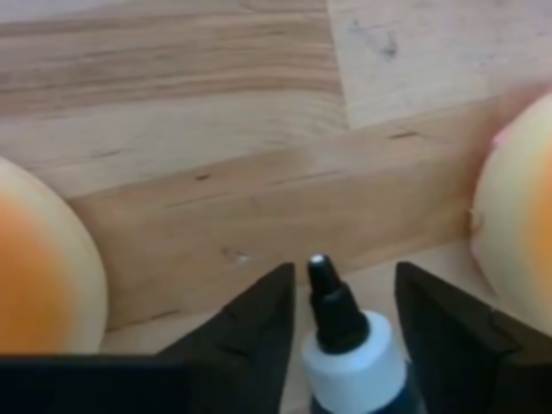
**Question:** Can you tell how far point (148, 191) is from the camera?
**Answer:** From the lens, point (148, 191) is about 106 mm away.

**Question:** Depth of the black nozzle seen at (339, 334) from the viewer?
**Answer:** The image puts the black nozzle seen at (339, 334) at a depth of 94 mm.

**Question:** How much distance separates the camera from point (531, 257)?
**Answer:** In camera coordinates, point (531, 257) has a depth of 90 mm.

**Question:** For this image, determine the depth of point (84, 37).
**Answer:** The z-distance from the camera to point (84, 37) is 96 mm.

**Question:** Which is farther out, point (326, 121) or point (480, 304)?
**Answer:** Between point (326, 121) and point (480, 304), the one lying at greater depth is point (326, 121).

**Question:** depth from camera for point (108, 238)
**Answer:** The estimated depth of point (108, 238) from the camera is 109 mm.

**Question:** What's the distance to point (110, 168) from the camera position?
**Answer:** Relative to the camera, point (110, 168) sits at a depth of 104 mm.

